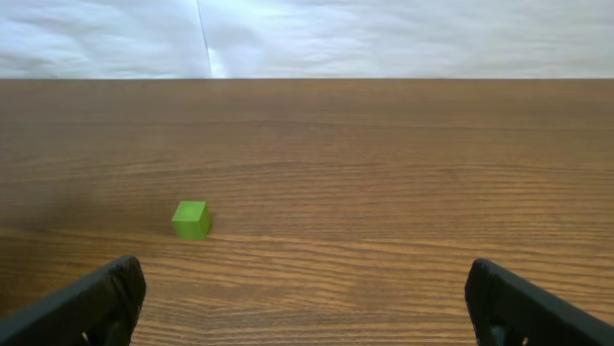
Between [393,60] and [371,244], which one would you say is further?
[393,60]

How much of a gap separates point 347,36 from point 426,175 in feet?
1.03

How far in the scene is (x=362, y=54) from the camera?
23.70 inches

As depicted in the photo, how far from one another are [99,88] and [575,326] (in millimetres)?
742

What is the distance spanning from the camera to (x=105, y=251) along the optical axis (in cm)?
31.1

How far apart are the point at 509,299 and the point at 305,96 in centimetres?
52.0

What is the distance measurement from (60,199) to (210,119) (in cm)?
22.4

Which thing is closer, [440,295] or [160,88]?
[440,295]

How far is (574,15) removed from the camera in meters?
0.55

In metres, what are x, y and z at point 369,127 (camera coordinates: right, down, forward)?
(0.091, -0.066, 0.484)

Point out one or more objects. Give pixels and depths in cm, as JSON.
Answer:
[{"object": "green cube", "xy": [192, 221], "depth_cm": 31.3}]

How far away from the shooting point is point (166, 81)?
63.6 centimetres

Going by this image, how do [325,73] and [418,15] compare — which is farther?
[325,73]

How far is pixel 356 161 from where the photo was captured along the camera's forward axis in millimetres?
420

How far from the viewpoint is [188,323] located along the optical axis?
252 millimetres

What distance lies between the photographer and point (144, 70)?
644 mm

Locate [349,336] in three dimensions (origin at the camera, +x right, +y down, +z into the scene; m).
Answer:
(0.031, 0.121, 0.244)

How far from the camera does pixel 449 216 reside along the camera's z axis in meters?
0.34
